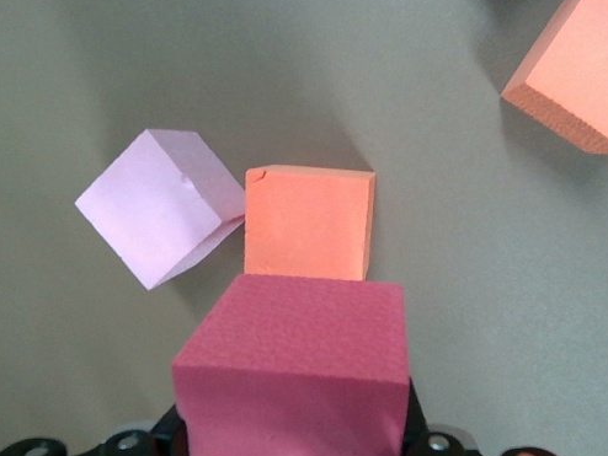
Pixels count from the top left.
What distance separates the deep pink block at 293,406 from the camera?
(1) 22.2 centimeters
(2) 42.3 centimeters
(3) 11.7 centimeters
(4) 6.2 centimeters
3
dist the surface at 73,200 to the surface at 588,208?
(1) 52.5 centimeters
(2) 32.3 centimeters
2
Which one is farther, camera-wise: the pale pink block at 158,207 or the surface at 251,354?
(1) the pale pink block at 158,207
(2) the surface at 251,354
1
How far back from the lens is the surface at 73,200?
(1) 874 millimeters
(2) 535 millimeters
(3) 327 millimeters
3
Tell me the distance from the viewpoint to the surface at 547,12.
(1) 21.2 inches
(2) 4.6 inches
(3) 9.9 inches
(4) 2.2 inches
3
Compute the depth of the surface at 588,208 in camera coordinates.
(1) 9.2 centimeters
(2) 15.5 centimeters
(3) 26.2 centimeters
3
